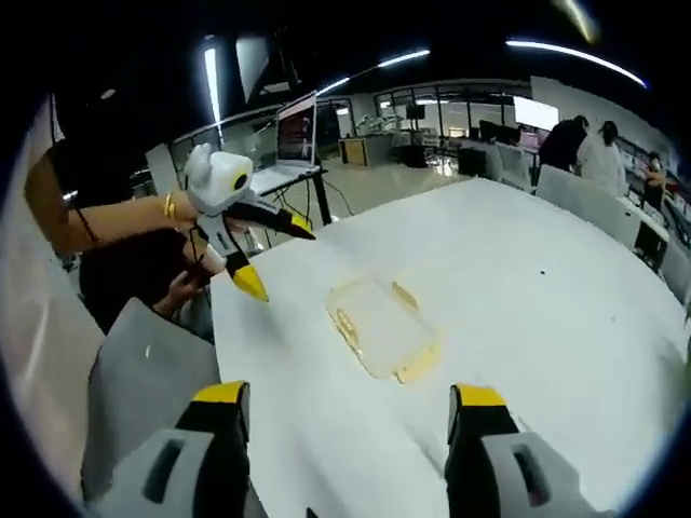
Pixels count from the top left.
In camera coordinates, pixel (232,288) has a depth of 0.44 m.
Pixel (255,144) appears at a camera distance of 4.19 m.
As the crow flies, pixel (482,111) to the tabletop at (540,281) is 4.78 m.
The depth of pixel (332,101) is 4.16 m.
Between the tabletop at (540,281) and pixel (298,134), the one more in the foreground is the tabletop at (540,281).
Measured from the camera, the farther of pixel (311,251) and pixel (323,106) is pixel (323,106).
Looking through the camera, pixel (482,111) is about 3.00 m away.
